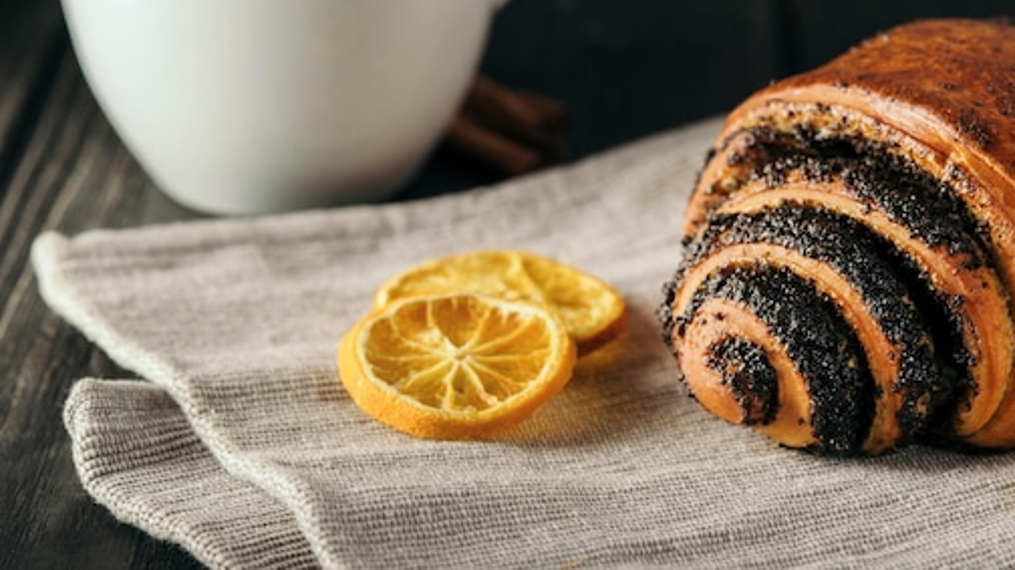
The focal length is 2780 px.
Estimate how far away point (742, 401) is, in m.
0.464
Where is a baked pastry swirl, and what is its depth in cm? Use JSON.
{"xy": [951, 246], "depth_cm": 45.6}
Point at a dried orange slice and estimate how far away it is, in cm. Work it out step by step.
Position in the image: (520, 285)
Endpoints: (385, 282), (625, 309)
Apparent size = √((625 - 385)² + (309 - 282)²) = 242 px
Physical size ≈ 4.5 cm
Depth = focal length · physical size / apparent size = 2780 · 4.5 / 242 = 51.7 cm
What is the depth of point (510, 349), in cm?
48.9
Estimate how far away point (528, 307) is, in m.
0.495
